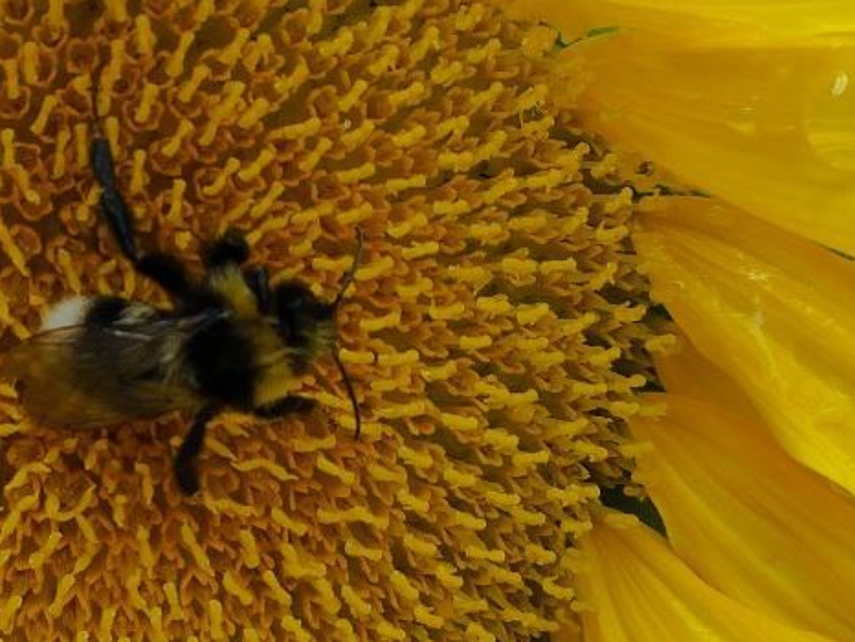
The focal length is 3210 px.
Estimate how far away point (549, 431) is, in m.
0.181
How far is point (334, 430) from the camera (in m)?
0.181
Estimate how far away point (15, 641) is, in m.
0.182
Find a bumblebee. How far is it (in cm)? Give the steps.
Position in the image: (177, 345)
Opposite edges: (17, 351), (333, 331)
Apparent size = √((333 - 17)² + (351 - 331)²) = 317 px
Real size ≈ 1.7 cm
Depth = focal length × real size / apparent size = 3210 × 1.7 / 317 = 17.2 cm
